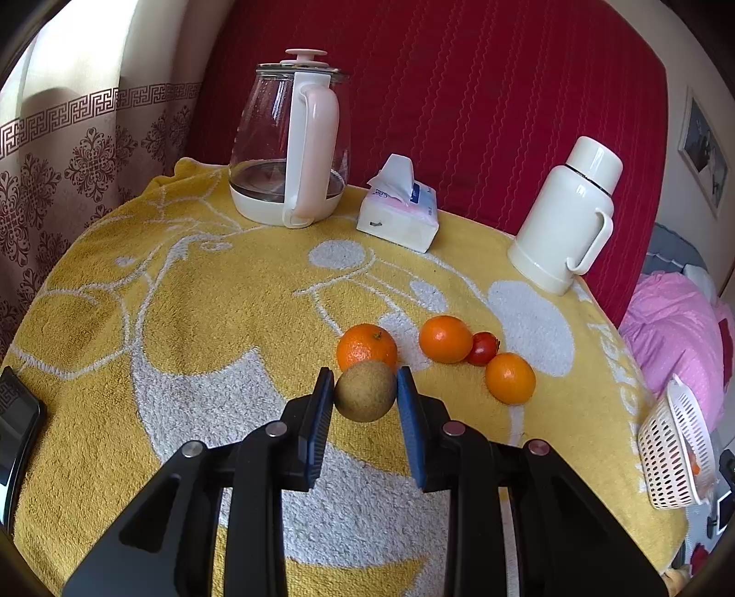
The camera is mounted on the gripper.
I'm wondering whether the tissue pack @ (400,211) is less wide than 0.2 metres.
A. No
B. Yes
B
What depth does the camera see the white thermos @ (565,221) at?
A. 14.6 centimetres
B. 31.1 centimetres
B
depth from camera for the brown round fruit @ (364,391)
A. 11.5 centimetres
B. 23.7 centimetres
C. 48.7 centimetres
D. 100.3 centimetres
A
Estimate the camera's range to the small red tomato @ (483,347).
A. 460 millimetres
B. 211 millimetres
B
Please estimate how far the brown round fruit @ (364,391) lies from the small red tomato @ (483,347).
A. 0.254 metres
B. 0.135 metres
B
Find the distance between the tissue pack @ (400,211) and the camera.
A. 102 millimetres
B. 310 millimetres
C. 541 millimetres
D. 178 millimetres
B
